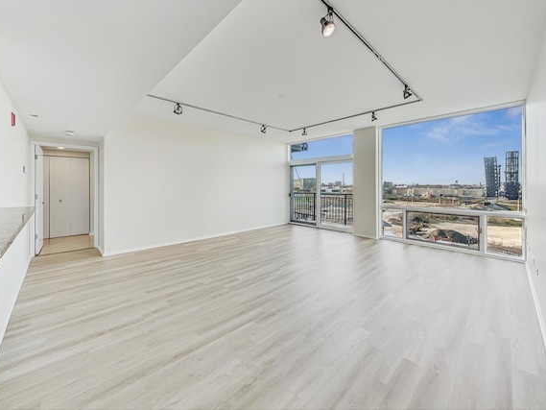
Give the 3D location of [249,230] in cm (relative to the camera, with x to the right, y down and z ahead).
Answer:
(-66, 73, 666)

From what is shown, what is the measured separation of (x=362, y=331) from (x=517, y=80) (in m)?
3.78

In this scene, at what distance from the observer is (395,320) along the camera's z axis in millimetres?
2194

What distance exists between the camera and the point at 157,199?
499cm

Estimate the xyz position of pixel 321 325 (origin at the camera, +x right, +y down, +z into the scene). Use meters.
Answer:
(0.45, 1.09, 2.15)

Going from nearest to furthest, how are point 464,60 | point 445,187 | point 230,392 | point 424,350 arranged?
point 230,392 < point 424,350 < point 464,60 < point 445,187

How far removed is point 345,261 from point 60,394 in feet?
11.5

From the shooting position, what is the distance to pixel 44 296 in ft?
9.15

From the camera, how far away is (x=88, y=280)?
324 centimetres

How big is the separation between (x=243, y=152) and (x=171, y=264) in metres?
3.65

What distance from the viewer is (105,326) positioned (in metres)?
2.17

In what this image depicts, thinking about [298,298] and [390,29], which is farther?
[298,298]

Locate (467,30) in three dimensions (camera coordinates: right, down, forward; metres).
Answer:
(1.78, -1.59, 2.11)

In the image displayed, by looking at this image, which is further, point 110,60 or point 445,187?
point 445,187

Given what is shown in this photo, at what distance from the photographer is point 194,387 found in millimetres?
1500

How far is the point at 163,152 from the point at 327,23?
4.14m

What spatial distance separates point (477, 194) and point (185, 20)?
5247 mm

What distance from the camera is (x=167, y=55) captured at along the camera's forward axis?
182 centimetres

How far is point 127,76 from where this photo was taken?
2137 mm

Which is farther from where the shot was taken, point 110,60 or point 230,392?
point 110,60

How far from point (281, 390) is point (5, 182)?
10.4ft

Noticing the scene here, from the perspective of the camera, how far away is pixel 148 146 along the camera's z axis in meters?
4.81

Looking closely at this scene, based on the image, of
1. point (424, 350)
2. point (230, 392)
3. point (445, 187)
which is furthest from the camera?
point (445, 187)
